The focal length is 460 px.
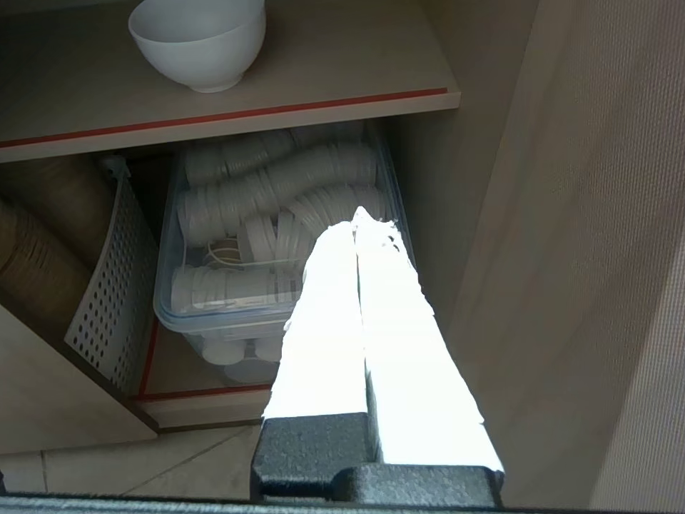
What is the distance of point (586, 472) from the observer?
0.281 metres

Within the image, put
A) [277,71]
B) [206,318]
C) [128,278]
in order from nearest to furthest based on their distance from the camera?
[277,71], [206,318], [128,278]

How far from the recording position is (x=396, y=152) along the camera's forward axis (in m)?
0.629

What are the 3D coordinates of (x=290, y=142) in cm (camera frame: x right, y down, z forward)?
(-7.8, -16.8, 67.1)

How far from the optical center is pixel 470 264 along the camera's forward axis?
40.7 centimetres

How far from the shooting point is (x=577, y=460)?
0.289 m

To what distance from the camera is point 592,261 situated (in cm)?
23.7

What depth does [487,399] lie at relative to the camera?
1.397ft

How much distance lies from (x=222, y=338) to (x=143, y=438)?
244 mm

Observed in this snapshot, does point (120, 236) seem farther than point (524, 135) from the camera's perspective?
Yes

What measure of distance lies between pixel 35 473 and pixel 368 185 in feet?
2.222

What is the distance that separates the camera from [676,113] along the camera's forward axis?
170 mm

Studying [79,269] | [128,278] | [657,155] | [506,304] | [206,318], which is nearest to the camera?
[657,155]

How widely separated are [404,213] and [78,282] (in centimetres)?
43.3

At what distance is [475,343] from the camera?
1.409 ft

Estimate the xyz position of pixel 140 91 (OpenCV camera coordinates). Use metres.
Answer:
(-0.189, -0.154, 0.416)

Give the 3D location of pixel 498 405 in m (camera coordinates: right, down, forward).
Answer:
(0.133, 0.128, 0.401)

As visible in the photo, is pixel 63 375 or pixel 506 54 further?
pixel 63 375

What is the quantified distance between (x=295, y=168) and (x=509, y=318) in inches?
15.12

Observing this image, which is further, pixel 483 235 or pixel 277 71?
pixel 277 71

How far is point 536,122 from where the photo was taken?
265 millimetres

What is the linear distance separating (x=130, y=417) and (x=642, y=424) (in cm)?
56.9

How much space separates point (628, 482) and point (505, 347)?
0.437 feet
